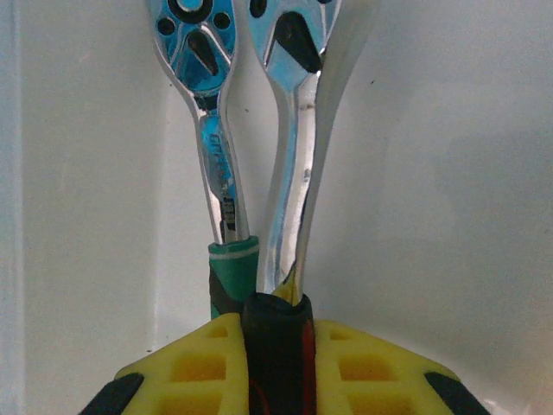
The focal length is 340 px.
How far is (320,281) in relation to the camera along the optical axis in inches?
4.30

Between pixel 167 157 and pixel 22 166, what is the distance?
0.05 m

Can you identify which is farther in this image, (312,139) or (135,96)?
(135,96)

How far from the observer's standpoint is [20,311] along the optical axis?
0.11 m

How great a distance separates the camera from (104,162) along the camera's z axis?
0.390ft

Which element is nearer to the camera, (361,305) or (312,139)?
(312,139)

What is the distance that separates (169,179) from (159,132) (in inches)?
0.74

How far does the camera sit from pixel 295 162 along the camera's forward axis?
7.3cm

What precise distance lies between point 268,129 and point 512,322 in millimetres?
87

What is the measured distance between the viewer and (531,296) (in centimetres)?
8.2

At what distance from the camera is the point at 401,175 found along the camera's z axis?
0.09 metres

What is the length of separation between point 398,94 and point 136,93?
0.09 meters

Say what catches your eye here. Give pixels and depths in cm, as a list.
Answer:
- green handle (235, 272): 10.3 cm
- chrome ratchet wrench (294, 173): 7.4 cm

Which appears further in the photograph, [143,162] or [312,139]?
[143,162]

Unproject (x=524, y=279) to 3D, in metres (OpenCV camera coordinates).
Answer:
(0.061, 0.017, 0.082)

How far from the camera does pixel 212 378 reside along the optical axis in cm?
7.0

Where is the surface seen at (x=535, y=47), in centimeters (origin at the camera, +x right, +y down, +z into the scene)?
(5.9, -3.7, 7.7)

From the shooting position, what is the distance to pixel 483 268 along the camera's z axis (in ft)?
0.28
